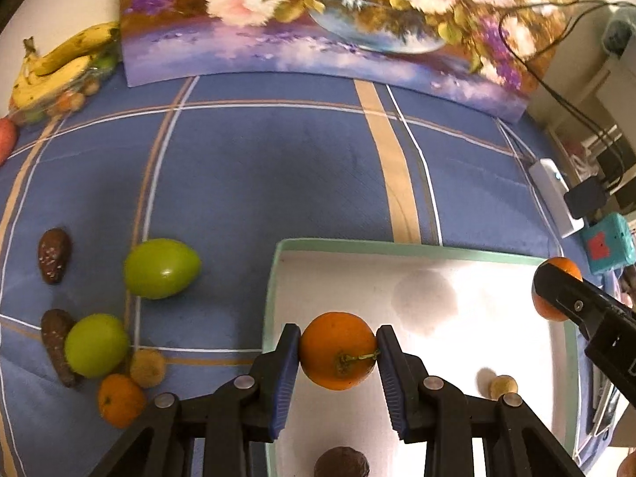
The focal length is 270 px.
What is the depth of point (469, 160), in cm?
26.8
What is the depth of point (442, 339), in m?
0.188
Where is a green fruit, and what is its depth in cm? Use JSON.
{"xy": [160, 266], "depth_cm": 13.6}
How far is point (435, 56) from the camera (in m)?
0.253
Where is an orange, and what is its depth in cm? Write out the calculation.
Position in the image: (336, 346)
Endpoints: (300, 338), (374, 362)
Size in the image = √((374 − 300)² + (362 − 338)²) = 78 px
Real size ≈ 3.1 cm
Depth = focal length × real size ÷ size in the image = 270 × 3.1 ÷ 78 = 10.7 cm
